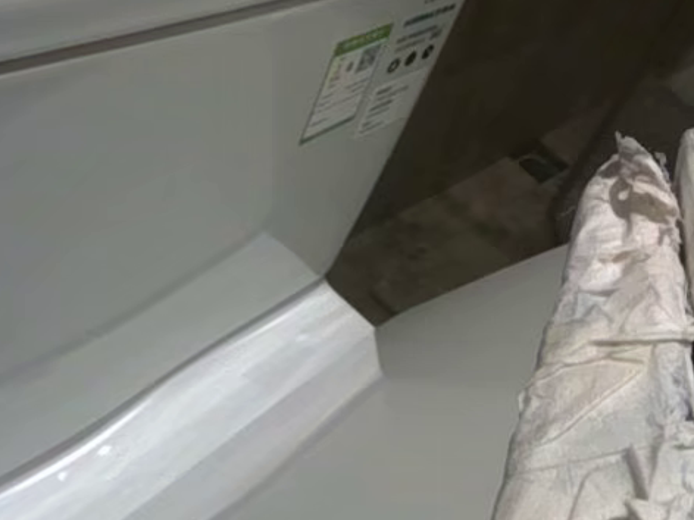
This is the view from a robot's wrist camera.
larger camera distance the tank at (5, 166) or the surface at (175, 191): the surface at (175, 191)
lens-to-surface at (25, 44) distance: 12.4 inches
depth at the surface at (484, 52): 46.7 inches
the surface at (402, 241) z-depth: 51.7 inches
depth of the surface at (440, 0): 20.0 inches
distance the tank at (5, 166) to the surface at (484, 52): 35.9 inches
